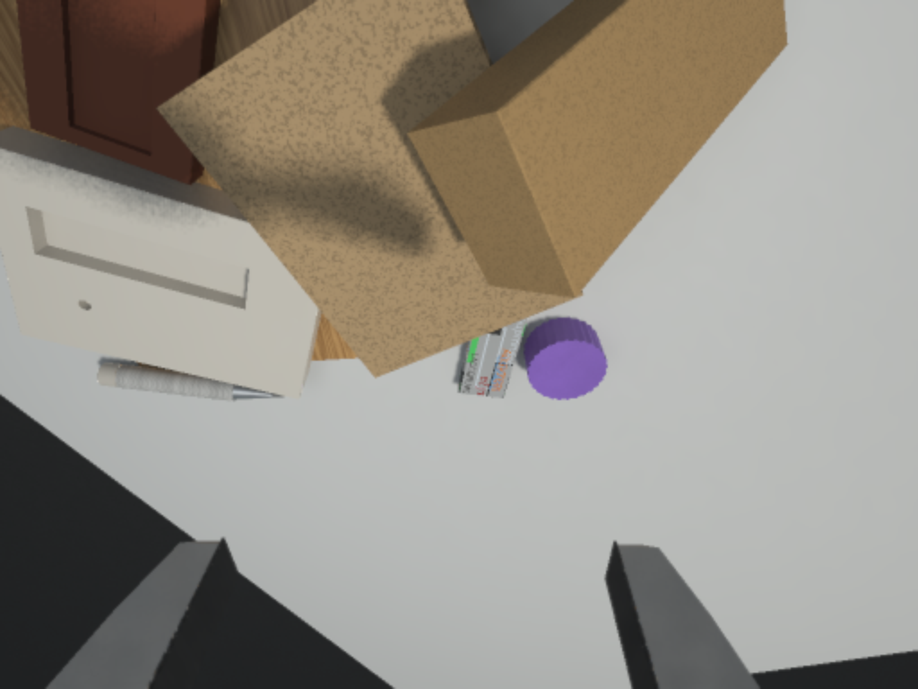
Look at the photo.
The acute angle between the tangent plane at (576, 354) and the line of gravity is 90 deg.
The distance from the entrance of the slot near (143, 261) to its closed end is 1 cm.
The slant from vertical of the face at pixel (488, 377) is 90 deg.
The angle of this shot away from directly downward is 38 deg.
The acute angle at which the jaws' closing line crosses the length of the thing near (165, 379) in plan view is 11 deg.
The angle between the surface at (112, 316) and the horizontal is 0 deg.
